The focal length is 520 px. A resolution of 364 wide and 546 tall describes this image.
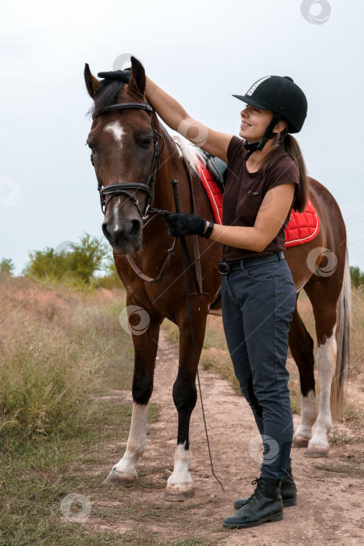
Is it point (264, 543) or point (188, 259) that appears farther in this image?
point (188, 259)

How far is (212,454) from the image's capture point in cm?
441

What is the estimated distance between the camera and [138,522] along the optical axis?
3.03 m

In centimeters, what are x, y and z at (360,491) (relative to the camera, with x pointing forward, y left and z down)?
(360, -123, 151)

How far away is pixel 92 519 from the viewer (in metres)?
2.99

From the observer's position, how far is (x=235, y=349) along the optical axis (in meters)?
3.16

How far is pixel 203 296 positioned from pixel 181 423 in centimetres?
91

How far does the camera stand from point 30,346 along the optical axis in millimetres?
5160

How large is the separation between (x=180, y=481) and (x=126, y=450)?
21.7 inches

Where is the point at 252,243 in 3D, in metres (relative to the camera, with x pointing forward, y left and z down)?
(2.81, -0.38, -0.16)

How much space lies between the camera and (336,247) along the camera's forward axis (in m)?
5.40

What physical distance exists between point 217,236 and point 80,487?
77.2 inches

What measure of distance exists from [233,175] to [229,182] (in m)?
0.06

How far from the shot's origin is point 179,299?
3.65 meters

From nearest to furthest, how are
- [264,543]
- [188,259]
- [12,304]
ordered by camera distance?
1. [264,543]
2. [188,259]
3. [12,304]

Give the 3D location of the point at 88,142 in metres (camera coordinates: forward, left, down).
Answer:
(3.12, 0.56, -0.78)

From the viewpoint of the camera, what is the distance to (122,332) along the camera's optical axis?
13.8 metres

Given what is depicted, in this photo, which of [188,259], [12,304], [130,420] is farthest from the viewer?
[12,304]

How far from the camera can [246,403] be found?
6.29m

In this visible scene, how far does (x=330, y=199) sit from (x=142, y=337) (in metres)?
2.83

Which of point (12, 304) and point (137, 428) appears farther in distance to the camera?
point (12, 304)

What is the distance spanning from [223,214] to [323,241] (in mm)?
2166

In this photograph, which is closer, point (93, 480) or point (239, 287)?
point (239, 287)
